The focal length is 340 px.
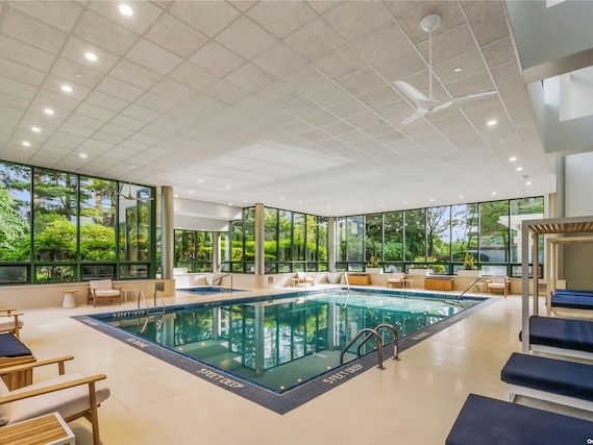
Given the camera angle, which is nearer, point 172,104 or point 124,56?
point 124,56

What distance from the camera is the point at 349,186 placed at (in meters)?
10.8

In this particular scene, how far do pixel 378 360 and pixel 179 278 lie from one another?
42.9ft

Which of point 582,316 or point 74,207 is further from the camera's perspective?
point 74,207

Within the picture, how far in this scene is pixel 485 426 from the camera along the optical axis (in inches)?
82.1

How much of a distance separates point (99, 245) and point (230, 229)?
280 inches

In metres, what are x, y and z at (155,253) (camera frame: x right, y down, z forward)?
(-4.66, 1.04, 11.20)

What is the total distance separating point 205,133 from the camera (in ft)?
20.9

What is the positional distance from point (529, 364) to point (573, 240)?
4.39m

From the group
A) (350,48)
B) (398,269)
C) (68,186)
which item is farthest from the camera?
(398,269)

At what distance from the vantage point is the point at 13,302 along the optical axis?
8263 mm

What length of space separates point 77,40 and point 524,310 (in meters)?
6.04

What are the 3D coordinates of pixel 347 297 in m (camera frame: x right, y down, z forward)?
(1.88, 2.77, 12.60)

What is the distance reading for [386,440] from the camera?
263 centimetres

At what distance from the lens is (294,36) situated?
11.9ft

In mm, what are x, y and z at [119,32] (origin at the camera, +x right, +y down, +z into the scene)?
(-1853, -1982, 3529)

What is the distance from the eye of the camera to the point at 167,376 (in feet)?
13.1

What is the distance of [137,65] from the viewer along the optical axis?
4.13 metres

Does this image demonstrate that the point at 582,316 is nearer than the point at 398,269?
Yes

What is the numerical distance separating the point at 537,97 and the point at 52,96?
26.0 ft

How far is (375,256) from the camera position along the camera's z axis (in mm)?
17086

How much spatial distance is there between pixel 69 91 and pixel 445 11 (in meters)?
4.91

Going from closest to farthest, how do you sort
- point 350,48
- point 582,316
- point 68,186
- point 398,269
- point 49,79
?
point 350,48 → point 49,79 → point 582,316 → point 68,186 → point 398,269
